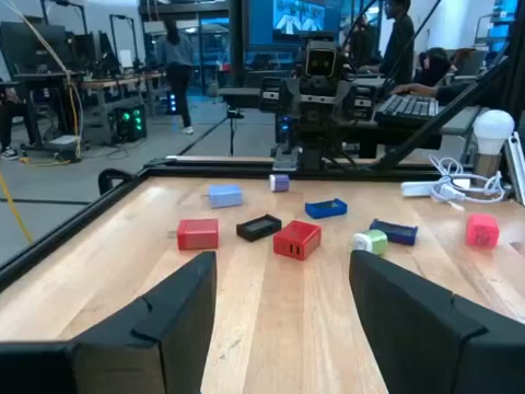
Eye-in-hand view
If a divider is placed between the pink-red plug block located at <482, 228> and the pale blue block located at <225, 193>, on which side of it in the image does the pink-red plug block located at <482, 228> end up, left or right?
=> Right.
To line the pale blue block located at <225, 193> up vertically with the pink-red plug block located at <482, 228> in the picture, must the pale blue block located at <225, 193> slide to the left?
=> No.
